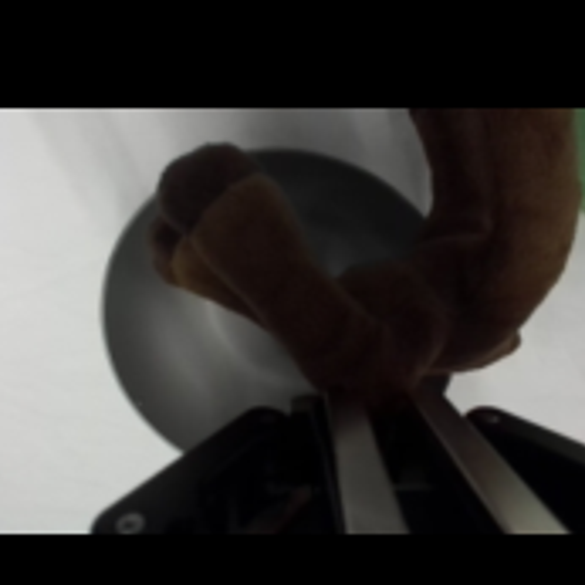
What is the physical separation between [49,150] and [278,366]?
18.7 centimetres

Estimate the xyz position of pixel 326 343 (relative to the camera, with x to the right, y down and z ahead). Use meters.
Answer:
(0.009, 0.014, 0.115)

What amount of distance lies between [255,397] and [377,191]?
0.142 meters

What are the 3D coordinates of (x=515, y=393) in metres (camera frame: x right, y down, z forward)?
(0.141, 0.065, 0.263)

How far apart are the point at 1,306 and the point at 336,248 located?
0.732ft

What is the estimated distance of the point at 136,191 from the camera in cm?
24.0

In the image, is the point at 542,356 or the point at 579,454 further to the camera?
the point at 542,356

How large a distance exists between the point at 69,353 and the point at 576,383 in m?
0.329

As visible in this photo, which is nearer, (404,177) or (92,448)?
(404,177)

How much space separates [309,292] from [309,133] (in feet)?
0.467

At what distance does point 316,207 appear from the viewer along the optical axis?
229mm

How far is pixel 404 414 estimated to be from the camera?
4.51 inches

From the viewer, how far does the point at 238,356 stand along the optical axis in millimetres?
255

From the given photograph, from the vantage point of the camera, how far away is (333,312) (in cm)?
11.5

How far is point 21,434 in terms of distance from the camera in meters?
0.290

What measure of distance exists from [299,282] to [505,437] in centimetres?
6.5

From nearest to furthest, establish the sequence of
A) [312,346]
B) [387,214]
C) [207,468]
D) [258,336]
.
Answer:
[207,468]
[312,346]
[387,214]
[258,336]

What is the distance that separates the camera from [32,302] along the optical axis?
261 mm

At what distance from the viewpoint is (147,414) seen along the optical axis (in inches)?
8.19

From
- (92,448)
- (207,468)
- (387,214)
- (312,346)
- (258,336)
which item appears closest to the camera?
(207,468)

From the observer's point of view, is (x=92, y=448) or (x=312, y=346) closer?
(x=312, y=346)

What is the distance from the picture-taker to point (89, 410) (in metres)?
0.281

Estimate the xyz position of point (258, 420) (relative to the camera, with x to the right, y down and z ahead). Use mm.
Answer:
(-9, 34, 105)
